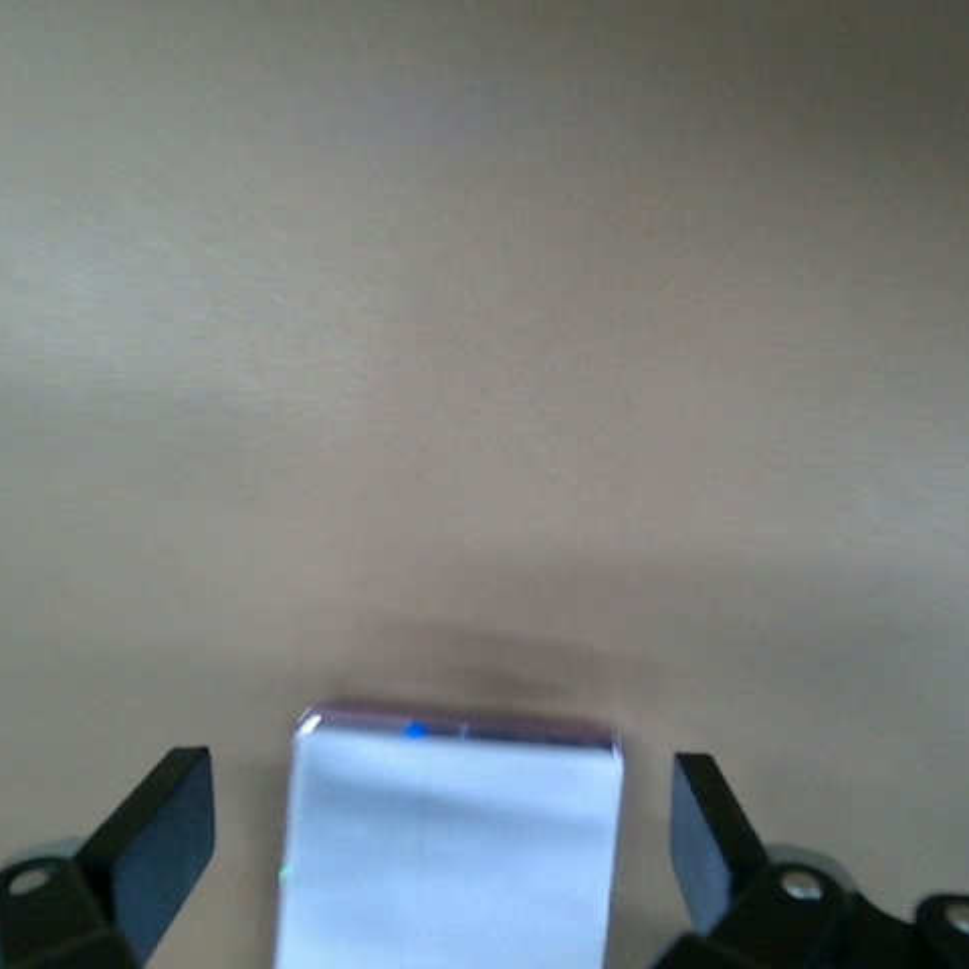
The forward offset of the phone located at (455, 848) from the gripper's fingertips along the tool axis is 1 cm.
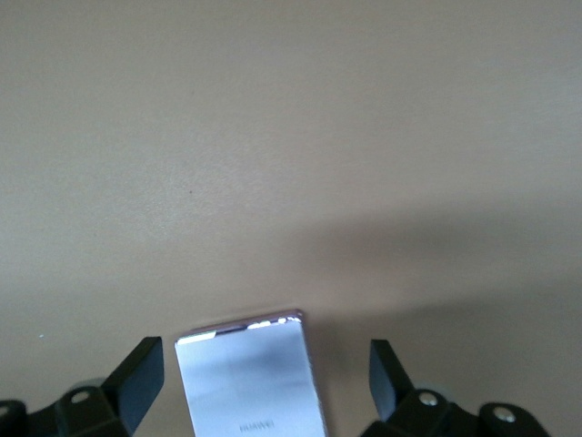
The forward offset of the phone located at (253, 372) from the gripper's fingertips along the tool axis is 4 cm.
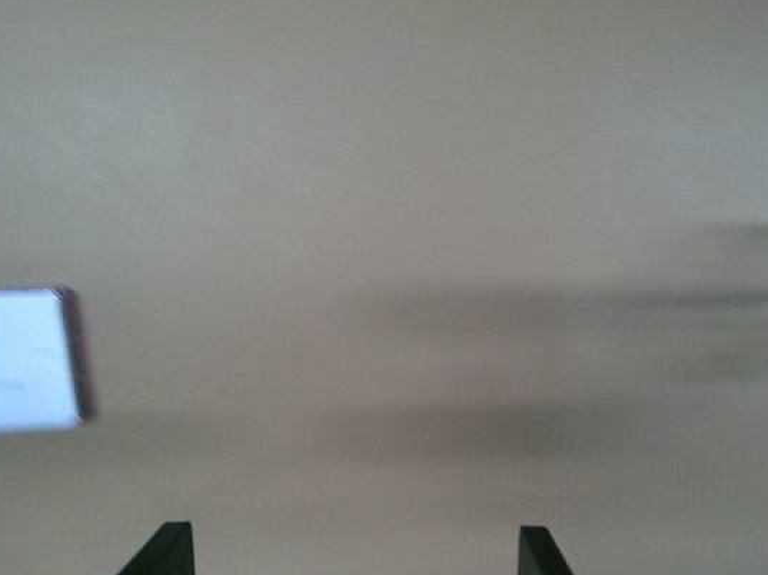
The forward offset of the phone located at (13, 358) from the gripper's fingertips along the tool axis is 18 cm.
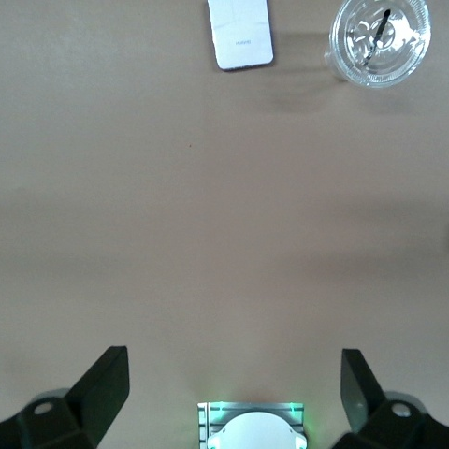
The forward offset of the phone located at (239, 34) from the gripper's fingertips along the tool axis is 34 cm.
